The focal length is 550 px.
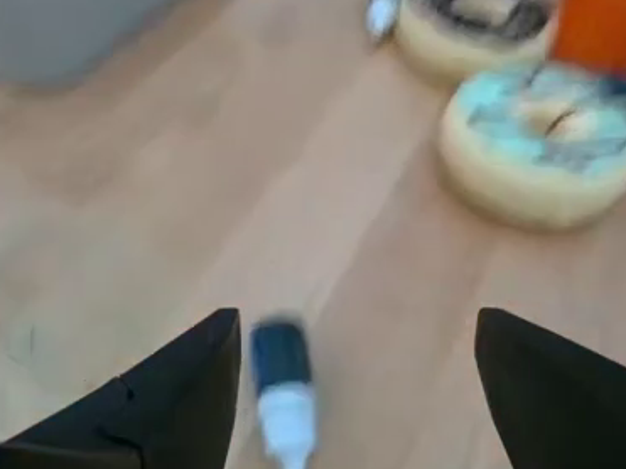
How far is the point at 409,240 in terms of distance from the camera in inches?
8.86

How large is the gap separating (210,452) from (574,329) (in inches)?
6.50

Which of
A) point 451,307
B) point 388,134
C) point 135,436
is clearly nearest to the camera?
point 135,436

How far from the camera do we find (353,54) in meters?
0.298

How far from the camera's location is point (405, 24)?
0.937 feet

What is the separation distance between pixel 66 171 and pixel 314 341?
5.30 inches

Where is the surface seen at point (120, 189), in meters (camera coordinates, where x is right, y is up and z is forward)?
(-0.083, 0.019, 0.234)

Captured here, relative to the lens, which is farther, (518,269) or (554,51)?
(554,51)

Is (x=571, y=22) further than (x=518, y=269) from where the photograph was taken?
Yes

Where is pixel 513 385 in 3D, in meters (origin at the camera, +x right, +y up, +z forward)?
(0.033, -0.025, 0.091)

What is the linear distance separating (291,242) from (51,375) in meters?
0.099

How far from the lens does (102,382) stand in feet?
0.602

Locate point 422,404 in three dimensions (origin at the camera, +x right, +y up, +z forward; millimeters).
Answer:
(37, -57, 185)

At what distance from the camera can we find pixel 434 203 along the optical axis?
23.7 centimetres

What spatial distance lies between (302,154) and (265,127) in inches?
0.97

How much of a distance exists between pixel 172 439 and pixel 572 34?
297 millimetres

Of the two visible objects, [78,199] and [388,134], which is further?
[388,134]

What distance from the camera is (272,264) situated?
215 mm

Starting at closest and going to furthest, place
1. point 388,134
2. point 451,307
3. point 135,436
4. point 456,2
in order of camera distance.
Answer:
point 135,436 < point 451,307 < point 388,134 < point 456,2

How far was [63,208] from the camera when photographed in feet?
0.743

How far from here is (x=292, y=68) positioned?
11.38 inches

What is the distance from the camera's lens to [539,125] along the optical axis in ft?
0.794

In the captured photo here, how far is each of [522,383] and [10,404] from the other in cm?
16.4
